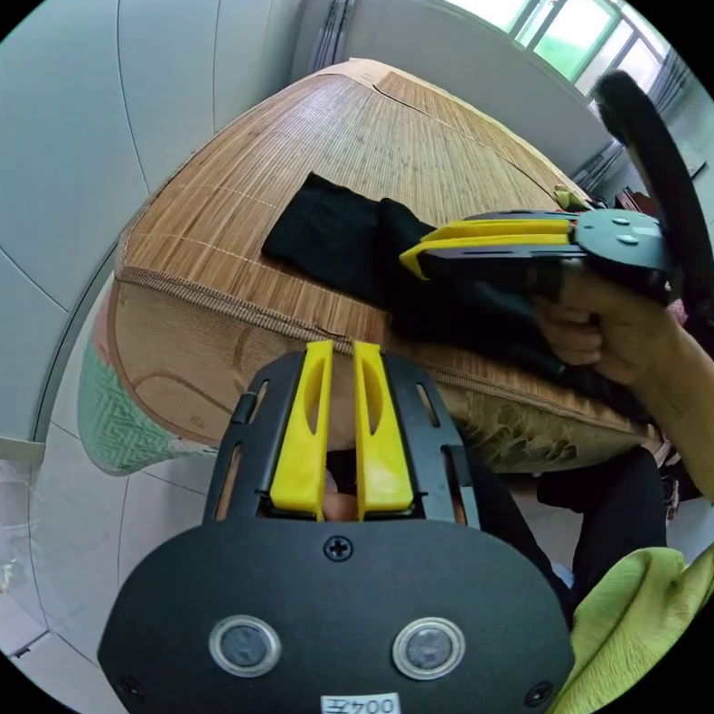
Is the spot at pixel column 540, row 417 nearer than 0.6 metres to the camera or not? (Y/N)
Y.
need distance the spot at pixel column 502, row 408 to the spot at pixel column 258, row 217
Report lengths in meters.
0.319 metres.
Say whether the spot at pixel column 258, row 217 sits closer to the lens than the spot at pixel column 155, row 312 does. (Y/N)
N.
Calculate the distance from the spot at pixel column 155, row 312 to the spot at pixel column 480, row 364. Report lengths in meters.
0.308 metres.
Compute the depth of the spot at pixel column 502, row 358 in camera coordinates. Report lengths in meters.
0.259 metres.
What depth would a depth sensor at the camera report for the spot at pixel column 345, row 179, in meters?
0.277 metres.
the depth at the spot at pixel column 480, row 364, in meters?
0.248 metres.
